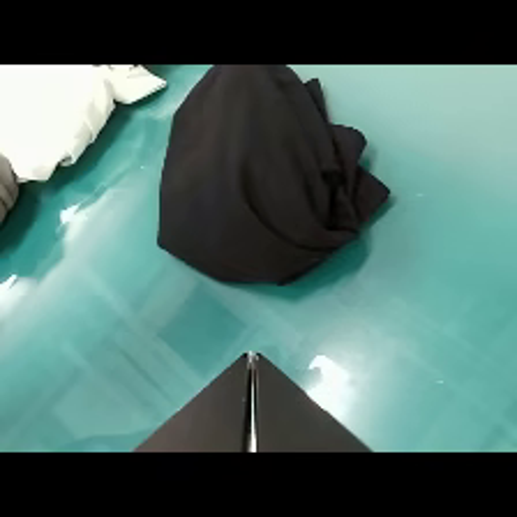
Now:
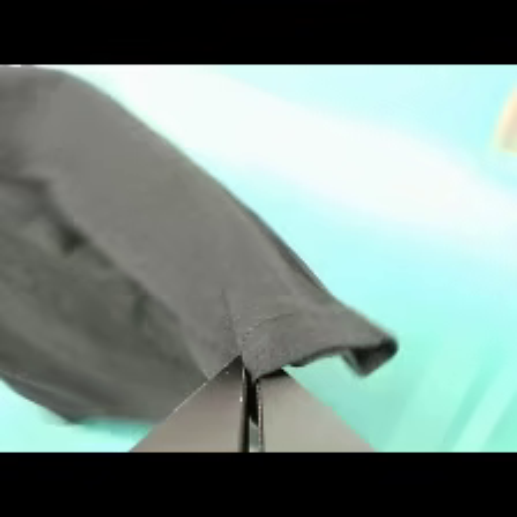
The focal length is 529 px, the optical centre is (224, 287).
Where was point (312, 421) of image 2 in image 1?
on the gripper
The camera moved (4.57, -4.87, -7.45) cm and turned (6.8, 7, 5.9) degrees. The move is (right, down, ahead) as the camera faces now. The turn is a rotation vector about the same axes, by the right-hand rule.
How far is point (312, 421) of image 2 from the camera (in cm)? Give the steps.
In image 1: it moves with the camera, so can't triangulate
Depth by eye: about 14.1 cm
